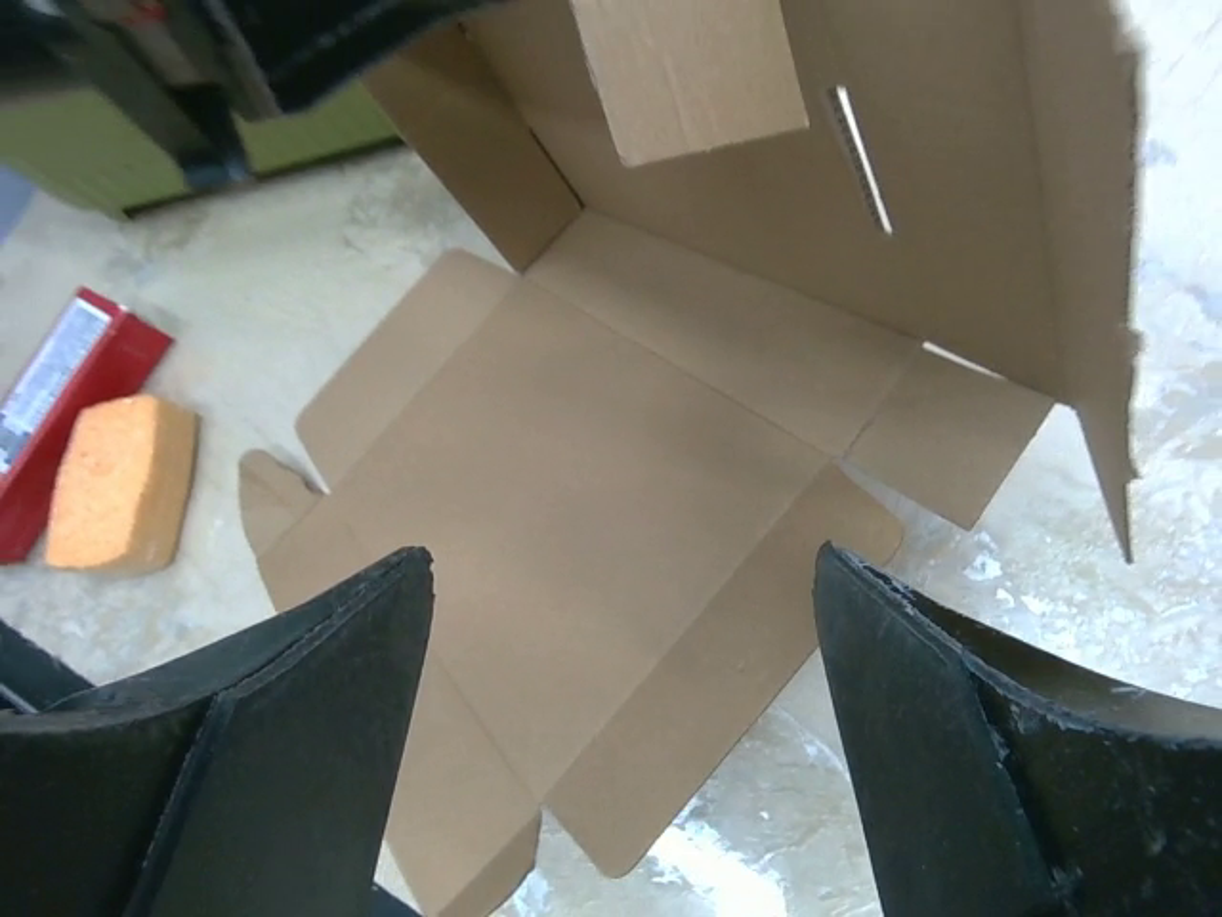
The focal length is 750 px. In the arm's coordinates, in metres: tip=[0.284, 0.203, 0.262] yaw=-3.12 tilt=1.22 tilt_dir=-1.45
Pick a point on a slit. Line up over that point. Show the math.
Slit: pixel (842, 104)
Spot straight below the gripper: (743, 663)
Offset right in the picture ≈ 0.056 m
Offset up in the picture ≈ 0.139 m
Picture right, in the arm's axes = (cos(yaw), sin(yaw)) = (cos(-3.12), sin(-3.12)) = (-1.000, -0.022)
Picture up, in the arm's axes = (-sin(yaw), cos(yaw)) = (0.022, -1.000)
Move = offset right × picture right + offset up × picture up = 0.056 × (-1.000, -0.022) + 0.139 × (0.022, -1.000) = (-0.053, -0.140) m
Goal = tip + move = (0.284, 0.203) + (-0.053, -0.140) = (0.231, 0.063) m
Length of the move = √((-0.053)² + (-0.140)²) = 0.150 m
Lined up already (within 0.02 m)? 0.150 ≥ 0.02, so no
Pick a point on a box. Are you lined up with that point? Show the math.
Box: pixel (867, 277)
Spot straight below the gripper: (743, 663)
Offset right in the picture ≈ 0.067 m
Offset up in the picture ≈ 0.140 m
Picture right, in the arm's axes = (cos(yaw), sin(yaw)) = (cos(-3.12), sin(-3.12)) = (-1.000, -0.022)
Picture up, in the arm's axes = (-sin(yaw), cos(yaw)) = (0.022, -1.000)
Move = offset right × picture right + offset up × picture up = 0.067 × (-1.000, -0.022) + 0.140 × (0.022, -1.000) = (-0.064, -0.141) m
Goal = tip + move = (0.284, 0.203) + (-0.064, -0.141) = (0.220, 0.062) m
Length of the move = √((-0.064)² + (-0.141)²) = 0.155 m
Lined up (within 0.02 m)? 0.155 ≥ 0.02, so no
